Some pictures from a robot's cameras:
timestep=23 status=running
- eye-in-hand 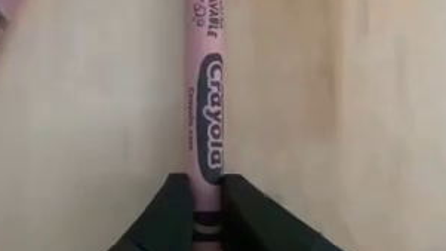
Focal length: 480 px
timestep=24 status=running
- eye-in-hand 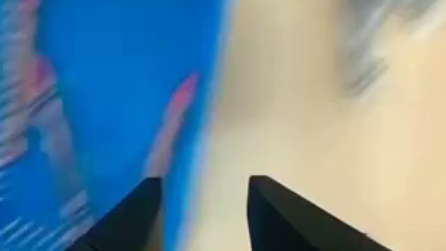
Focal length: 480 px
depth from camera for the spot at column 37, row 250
22.5 centimetres

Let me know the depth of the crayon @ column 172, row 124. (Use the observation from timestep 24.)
21.9 centimetres

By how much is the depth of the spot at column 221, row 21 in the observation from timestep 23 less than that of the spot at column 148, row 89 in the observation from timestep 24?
11.1 centimetres

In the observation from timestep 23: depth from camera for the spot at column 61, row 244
10.5 centimetres

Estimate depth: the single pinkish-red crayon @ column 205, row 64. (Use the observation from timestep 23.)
10.9 centimetres

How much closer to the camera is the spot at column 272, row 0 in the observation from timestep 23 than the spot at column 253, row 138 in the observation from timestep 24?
10.5 centimetres

